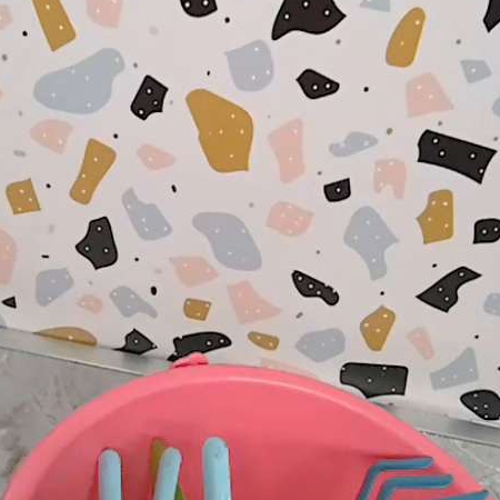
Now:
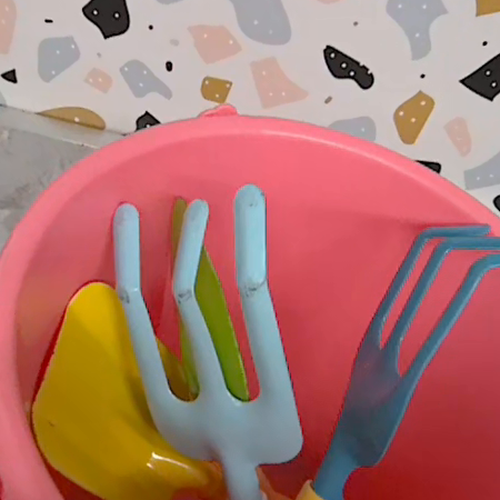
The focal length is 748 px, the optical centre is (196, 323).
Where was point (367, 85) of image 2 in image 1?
[333, 301]
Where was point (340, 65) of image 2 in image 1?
[307, 286]
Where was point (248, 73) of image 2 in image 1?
[225, 295]
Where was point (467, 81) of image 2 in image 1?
[422, 296]
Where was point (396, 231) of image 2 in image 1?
[353, 461]
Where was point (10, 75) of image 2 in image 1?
[10, 301]
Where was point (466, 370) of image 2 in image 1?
out of view
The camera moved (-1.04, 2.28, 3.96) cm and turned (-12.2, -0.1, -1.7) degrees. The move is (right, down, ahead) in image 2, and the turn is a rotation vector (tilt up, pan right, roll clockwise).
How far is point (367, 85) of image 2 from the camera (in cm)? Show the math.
Same point in image 1: (333, 301)
Lens distortion: small, but non-square pixels can throw off triangulation
Estimated depth ≈ 52.5 cm
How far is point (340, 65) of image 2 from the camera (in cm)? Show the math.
Same point in image 1: (307, 286)
Lens distortion: small, but non-square pixels can throw off triangulation
Estimated depth ≈ 51.7 cm
